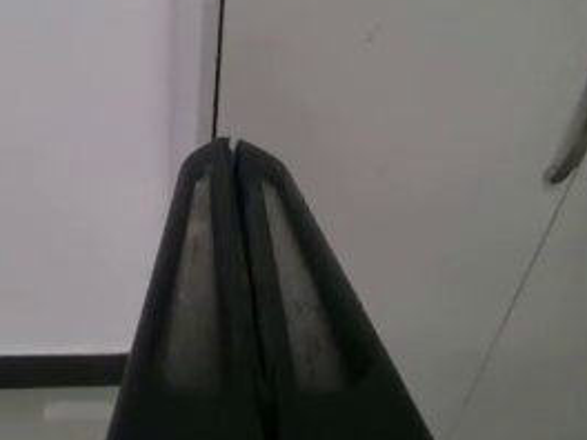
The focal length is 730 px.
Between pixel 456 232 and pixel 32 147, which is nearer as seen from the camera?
pixel 456 232

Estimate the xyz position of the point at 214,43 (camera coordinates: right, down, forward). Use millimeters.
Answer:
(-42, -91, 368)

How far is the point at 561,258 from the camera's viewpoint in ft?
1.787

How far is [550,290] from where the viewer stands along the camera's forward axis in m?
0.566

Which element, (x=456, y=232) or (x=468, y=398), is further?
(x=468, y=398)

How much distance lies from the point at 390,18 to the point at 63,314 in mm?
612

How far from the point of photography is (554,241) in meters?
0.531

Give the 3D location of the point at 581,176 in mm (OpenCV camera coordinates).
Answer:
(178, -28, 494)

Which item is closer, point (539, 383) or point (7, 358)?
point (539, 383)

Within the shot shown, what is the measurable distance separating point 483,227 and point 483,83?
4.60 inches

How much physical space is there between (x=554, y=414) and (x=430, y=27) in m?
0.431

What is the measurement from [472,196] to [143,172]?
0.366 meters

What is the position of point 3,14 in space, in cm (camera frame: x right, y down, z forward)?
(-25.6, -18.2, 60.2)

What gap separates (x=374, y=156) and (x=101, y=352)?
58.8 cm

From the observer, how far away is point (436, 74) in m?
0.415

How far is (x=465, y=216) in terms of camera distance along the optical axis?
1.627ft

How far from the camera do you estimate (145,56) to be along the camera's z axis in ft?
2.144

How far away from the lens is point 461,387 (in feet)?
2.102

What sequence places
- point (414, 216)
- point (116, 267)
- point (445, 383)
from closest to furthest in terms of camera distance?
1. point (414, 216)
2. point (445, 383)
3. point (116, 267)

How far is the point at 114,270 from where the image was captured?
0.819 meters

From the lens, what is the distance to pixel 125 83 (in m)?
0.666

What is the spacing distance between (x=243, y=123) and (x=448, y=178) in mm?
141

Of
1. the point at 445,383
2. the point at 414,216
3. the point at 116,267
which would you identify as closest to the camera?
the point at 414,216
